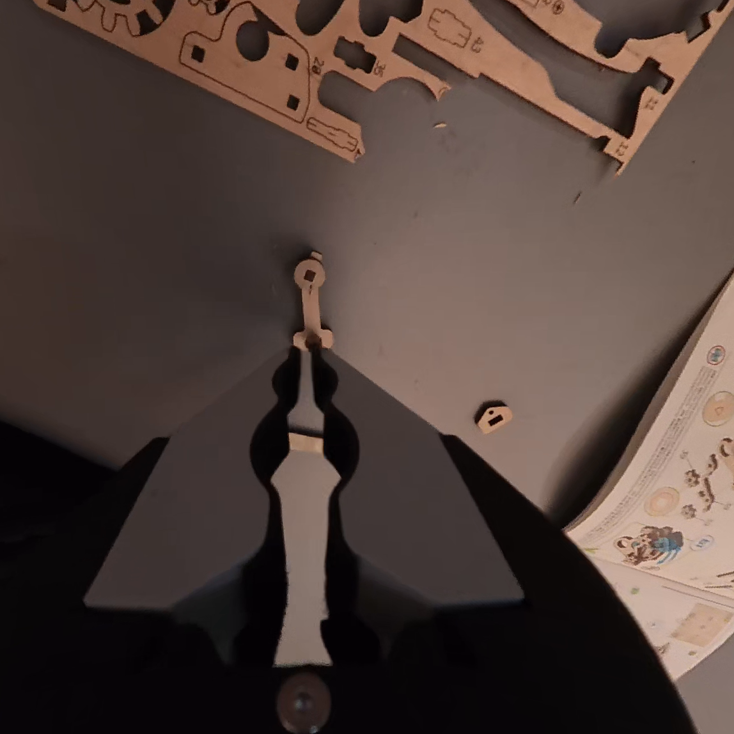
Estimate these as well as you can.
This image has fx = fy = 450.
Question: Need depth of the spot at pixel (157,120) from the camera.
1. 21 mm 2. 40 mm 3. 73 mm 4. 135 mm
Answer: 4.

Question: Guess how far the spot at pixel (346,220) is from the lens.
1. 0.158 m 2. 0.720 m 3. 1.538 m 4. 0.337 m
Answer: 1.

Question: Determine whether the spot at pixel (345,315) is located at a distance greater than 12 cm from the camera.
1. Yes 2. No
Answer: 1.

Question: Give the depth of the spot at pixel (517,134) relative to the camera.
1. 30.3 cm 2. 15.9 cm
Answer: 2.

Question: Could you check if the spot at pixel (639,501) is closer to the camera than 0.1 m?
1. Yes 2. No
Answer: 2.

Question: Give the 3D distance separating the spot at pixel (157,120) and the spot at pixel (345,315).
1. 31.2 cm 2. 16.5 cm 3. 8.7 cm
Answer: 3.

